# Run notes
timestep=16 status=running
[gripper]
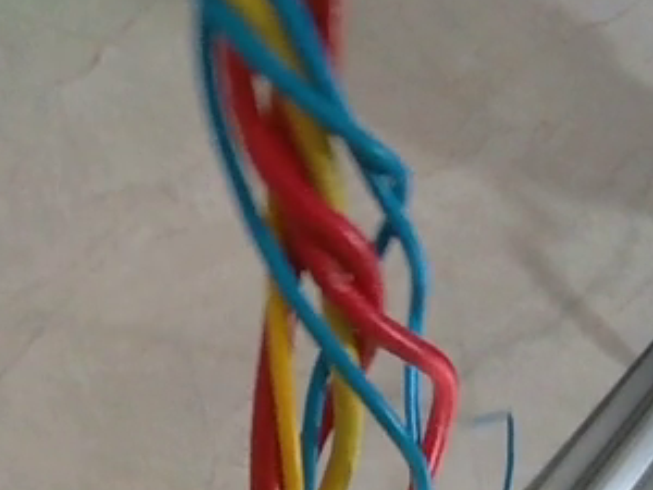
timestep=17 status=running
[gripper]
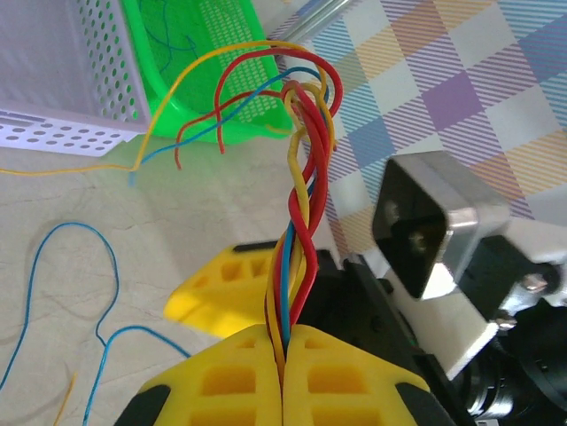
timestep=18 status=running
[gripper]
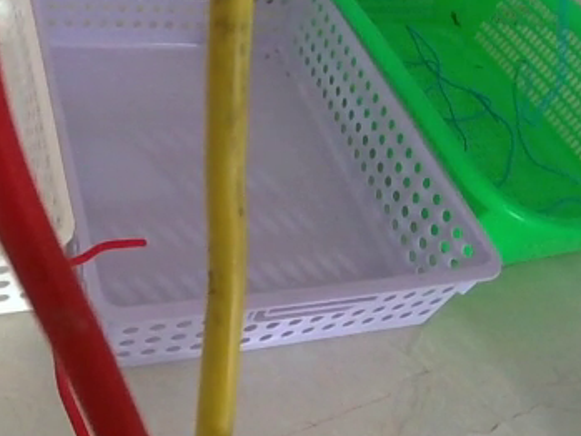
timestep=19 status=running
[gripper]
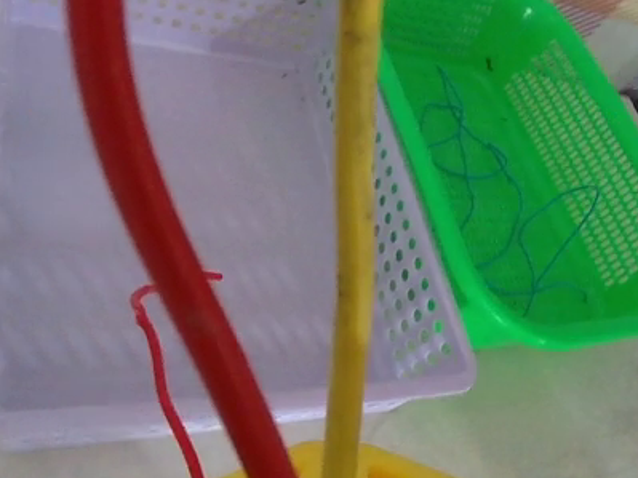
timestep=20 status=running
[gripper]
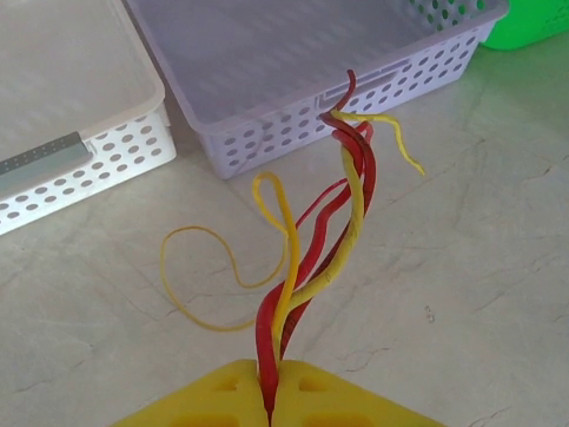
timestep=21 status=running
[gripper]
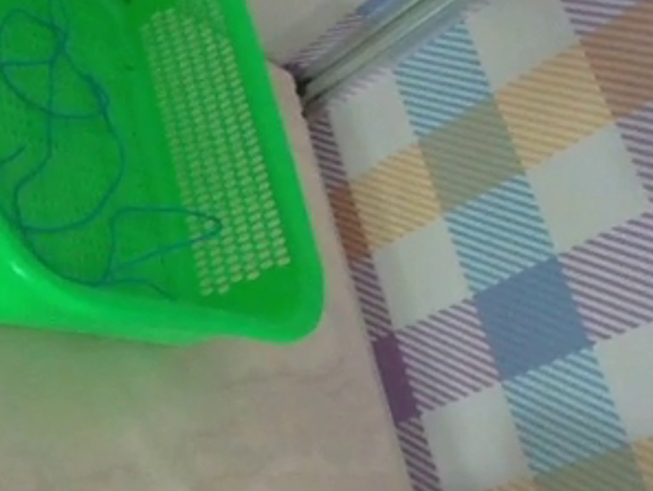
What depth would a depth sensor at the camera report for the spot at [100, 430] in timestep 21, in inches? Its depth is about 19.2 inches.
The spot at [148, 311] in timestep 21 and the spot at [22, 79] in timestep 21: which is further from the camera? My answer is the spot at [22, 79] in timestep 21.
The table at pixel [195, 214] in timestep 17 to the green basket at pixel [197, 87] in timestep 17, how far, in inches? approx 8.5 inches
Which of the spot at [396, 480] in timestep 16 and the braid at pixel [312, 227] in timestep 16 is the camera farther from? The spot at [396, 480] in timestep 16 is further away.
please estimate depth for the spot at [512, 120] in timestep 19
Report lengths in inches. Depth: 25.2 inches.
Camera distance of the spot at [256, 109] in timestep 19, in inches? The camera is 19.9 inches from the spot at [256, 109] in timestep 19.
